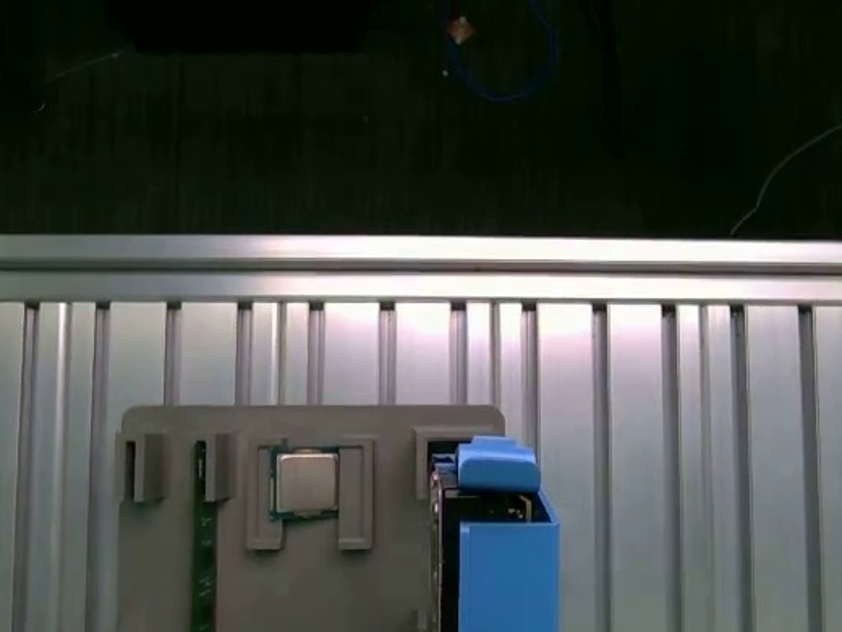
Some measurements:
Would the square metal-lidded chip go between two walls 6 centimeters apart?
Yes.
